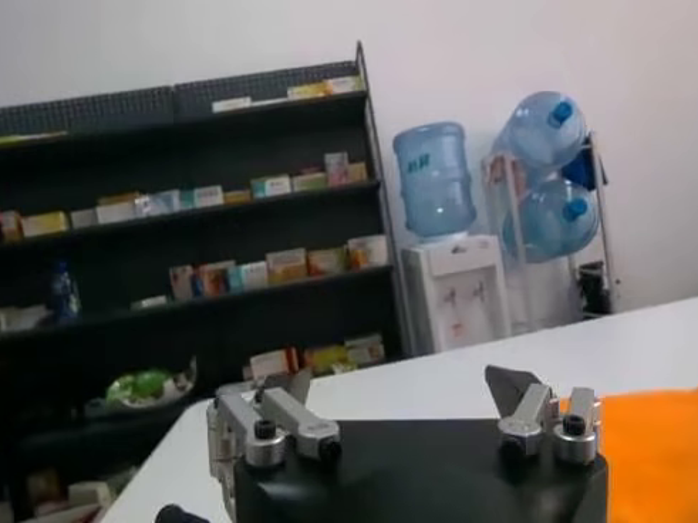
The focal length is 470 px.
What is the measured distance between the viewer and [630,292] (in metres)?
2.054

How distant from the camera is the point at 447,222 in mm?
1677

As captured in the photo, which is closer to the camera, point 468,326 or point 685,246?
point 468,326

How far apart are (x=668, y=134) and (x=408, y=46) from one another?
1251 millimetres

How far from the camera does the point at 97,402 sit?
1.727m

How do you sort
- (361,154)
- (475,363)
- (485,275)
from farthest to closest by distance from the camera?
(361,154) → (485,275) → (475,363)

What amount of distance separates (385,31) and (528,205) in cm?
92.8

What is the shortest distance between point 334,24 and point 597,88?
1.176 m

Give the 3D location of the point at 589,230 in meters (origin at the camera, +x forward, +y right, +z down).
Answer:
(1.579, 0.844, -0.107)

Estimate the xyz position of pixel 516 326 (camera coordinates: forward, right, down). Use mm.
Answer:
(1985, 733, 281)

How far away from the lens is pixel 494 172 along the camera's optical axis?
1708mm

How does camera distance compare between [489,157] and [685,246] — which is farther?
[685,246]

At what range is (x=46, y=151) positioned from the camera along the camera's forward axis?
1.698 metres

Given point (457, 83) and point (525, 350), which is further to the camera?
point (457, 83)

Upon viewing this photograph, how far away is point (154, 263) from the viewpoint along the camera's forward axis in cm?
191.2

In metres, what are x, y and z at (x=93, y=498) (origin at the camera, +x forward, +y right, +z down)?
(1.703, -0.904, 0.839)

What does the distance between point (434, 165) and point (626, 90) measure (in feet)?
3.577

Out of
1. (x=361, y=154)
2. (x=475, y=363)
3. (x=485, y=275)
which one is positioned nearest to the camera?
(x=475, y=363)

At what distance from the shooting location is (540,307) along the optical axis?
2033mm

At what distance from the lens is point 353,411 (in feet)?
1.740

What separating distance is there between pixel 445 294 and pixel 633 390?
1174 mm

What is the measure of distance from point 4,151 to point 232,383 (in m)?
1.137

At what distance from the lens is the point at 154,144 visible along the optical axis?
1.795 m
